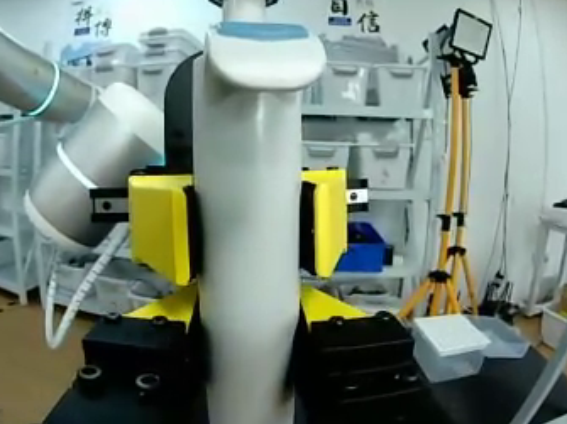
> Which is nearest the camera out of the spot at (454, 171) and the spot at (58, 93)?
[1] the spot at (454, 171) [2] the spot at (58, 93)
[2] the spot at (58, 93)
> Which has the lower depth value, the spot at (349, 65) or the spot at (508, 114)?
[1] the spot at (508, 114) [2] the spot at (349, 65)
[2] the spot at (349, 65)
> Where along the depth axis is the spot at (552, 102), counting from the camera?
[1] 7.2 ft [2] 11.4 ft
[1] 7.2 ft
> Which is the far one, the spot at (322, 130) or the spot at (148, 36)?
[1] the spot at (148, 36) [2] the spot at (322, 130)
[2] the spot at (322, 130)
> Please estimate how far the spot at (148, 36) lies from the spot at (322, 130).
[1] 3.9 ft [2] 8.5 ft [3] 1.8 ft
[1] 3.9 ft
> What's the distance between the spot at (454, 171) and the spot at (58, 93)?
[1] 5.5 ft [2] 3.5 ft
[1] 5.5 ft
